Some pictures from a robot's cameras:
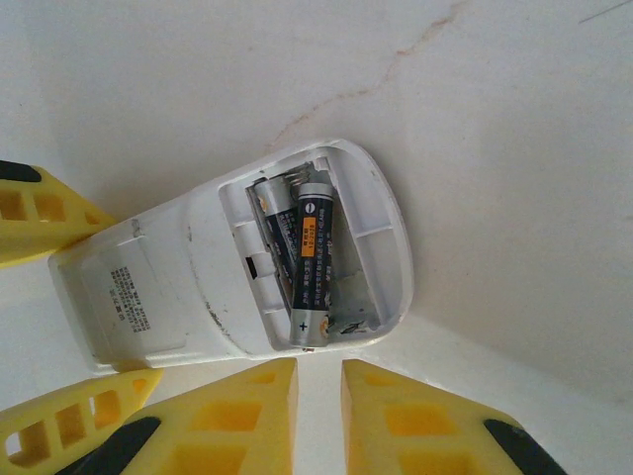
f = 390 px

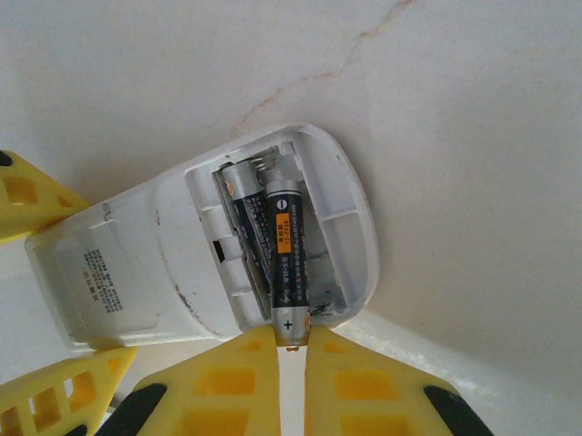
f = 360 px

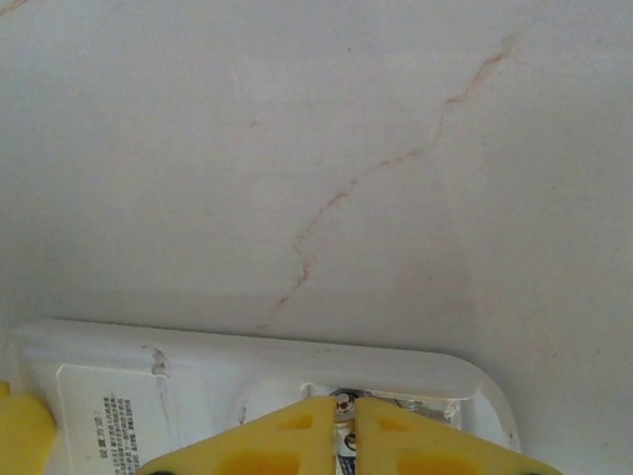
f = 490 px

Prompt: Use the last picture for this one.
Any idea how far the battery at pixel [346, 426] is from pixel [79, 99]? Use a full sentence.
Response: distance from the battery at pixel [346, 426] to pixel [79, 99] is roughly 0.114 metres

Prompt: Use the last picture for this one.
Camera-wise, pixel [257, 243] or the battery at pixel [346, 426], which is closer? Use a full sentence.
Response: Comparing pixel [257, 243] with the battery at pixel [346, 426], the nearer to the camera is the battery at pixel [346, 426].

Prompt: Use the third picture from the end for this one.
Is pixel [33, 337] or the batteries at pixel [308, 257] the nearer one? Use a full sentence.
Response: Comparing pixel [33, 337] and the batteries at pixel [308, 257], the smaller distance from the camera belongs to the batteries at pixel [308, 257].

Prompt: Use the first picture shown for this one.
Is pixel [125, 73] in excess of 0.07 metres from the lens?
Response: yes

